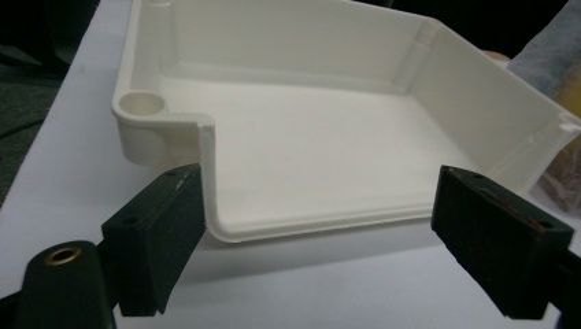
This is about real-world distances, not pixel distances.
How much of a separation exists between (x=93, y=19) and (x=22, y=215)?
0.240m

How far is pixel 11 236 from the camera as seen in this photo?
140 mm

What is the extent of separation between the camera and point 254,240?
0.168 meters

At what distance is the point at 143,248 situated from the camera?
6.3 centimetres

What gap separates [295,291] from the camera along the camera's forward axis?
15.4 centimetres

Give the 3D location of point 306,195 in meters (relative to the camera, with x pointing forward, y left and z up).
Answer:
(0.203, -0.010, -0.021)

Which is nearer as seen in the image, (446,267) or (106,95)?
(446,267)

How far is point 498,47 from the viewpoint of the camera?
133.1cm

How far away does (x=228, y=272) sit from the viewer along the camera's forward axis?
0.496 feet

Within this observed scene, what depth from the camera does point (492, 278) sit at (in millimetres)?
74

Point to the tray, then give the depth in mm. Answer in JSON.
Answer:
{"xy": [307, 137], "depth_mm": 248}

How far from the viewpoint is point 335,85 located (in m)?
0.326

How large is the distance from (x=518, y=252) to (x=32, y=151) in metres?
0.232

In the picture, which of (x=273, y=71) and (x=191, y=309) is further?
(x=273, y=71)

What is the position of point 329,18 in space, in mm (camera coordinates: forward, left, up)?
(290, -38, 143)

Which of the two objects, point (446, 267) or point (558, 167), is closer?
point (446, 267)

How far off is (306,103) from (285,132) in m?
0.054

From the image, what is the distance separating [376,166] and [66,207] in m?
0.211
